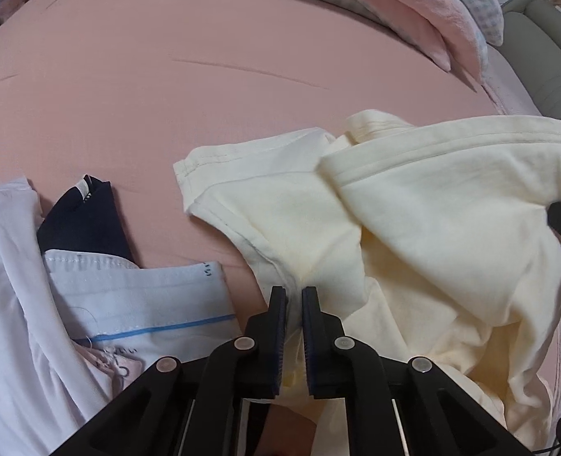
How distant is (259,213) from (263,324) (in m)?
0.07

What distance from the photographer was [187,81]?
0.20 meters

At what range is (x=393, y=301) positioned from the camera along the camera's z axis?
147mm

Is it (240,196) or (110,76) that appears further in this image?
(110,76)

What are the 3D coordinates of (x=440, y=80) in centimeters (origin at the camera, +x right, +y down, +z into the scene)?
(30.4, -28.8, 35.6)

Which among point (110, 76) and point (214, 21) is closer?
point (110, 76)

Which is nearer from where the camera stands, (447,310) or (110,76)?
(447,310)

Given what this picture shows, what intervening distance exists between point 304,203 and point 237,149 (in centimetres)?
8.0

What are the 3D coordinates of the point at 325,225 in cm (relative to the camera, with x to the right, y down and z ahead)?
(2.5, -0.1, 14.1)

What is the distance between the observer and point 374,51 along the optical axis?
12.41 inches

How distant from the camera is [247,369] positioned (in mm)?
70

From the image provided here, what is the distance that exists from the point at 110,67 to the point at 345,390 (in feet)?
1.09

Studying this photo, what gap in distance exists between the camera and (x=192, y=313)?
128 mm

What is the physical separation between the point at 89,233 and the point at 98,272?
2.5 centimetres

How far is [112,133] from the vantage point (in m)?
0.17

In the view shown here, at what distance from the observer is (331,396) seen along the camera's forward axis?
6.6 cm

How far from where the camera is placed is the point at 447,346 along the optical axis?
0.512ft
